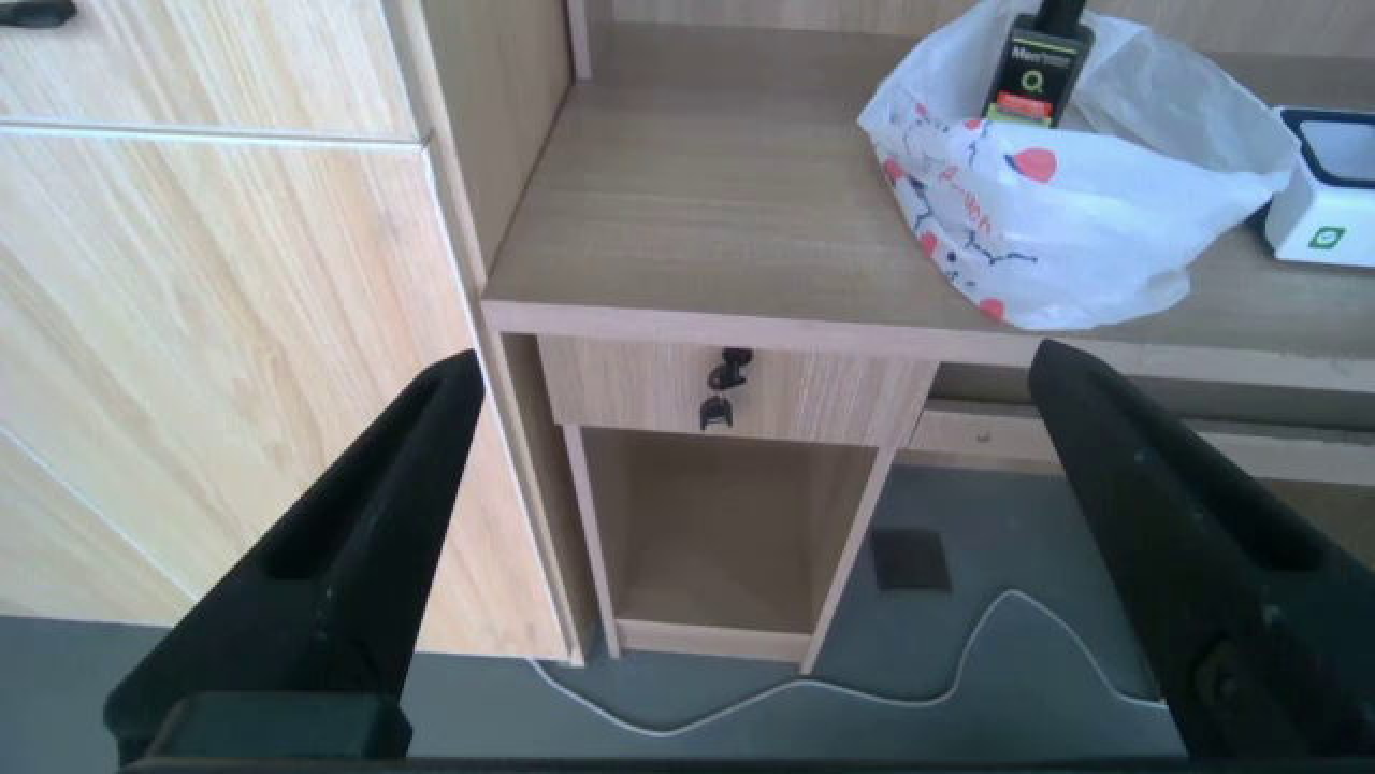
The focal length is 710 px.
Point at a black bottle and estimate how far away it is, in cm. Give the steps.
Pixel: (1047, 44)
Endpoints: (1004, 46), (1078, 76)
Size in the image = √((1078 − 1004)² + (76 − 46)²) = 80 px
Real size ≈ 6.1 cm
Depth = focal length × real size / size in the image = 710 × 6.1 / 80 = 54.1 cm
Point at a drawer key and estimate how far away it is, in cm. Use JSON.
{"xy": [718, 416], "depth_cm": 52.9}
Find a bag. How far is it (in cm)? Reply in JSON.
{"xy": [1062, 216], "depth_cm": 41.8}
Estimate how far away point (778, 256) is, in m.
0.51
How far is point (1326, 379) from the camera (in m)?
0.47
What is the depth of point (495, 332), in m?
0.51
